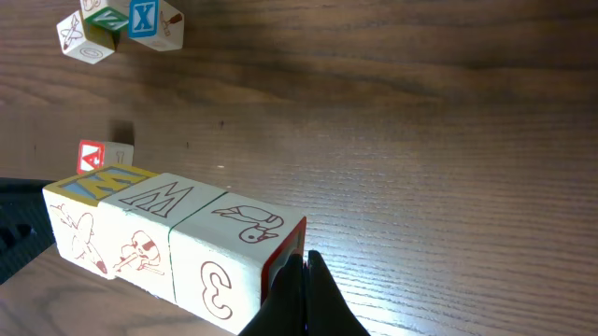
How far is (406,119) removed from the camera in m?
0.200

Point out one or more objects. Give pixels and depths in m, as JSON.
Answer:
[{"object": "cube", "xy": [94, 155], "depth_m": 0.253}]

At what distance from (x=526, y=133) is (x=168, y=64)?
0.892 ft

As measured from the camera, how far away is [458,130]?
19.0cm

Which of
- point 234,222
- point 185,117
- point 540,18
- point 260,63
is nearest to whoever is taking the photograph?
point 234,222

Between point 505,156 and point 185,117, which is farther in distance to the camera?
point 185,117

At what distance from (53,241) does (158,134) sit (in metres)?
0.160

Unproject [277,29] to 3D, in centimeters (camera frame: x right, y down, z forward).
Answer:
(-1.5, -10.5, 23.0)

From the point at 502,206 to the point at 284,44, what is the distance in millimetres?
183

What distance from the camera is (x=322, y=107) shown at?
219 millimetres

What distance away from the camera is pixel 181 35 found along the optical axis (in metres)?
0.257

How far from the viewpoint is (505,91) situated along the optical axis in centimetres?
18.1

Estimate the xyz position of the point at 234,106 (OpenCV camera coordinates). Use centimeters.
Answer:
(-4.9, -4.8, 24.2)

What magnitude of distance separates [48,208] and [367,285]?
0.602 feet

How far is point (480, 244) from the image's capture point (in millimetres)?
186

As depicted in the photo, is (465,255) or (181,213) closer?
(181,213)

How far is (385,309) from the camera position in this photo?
0.205 m

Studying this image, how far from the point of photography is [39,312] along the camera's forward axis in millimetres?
325
